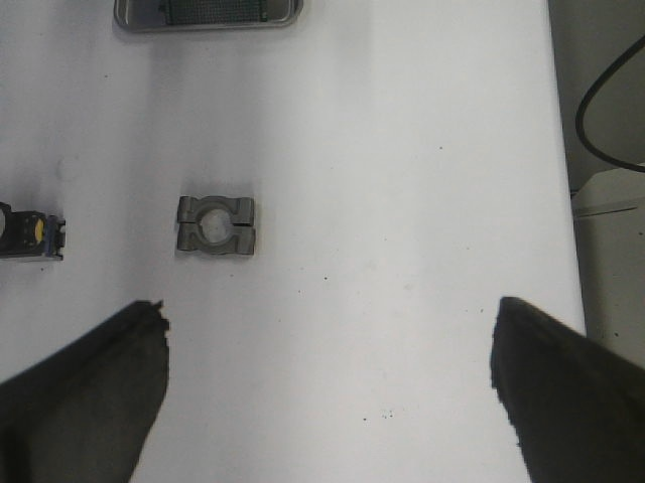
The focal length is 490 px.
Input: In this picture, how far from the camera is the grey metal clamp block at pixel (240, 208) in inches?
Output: 13.3
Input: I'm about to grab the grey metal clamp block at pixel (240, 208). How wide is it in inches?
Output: 1.9
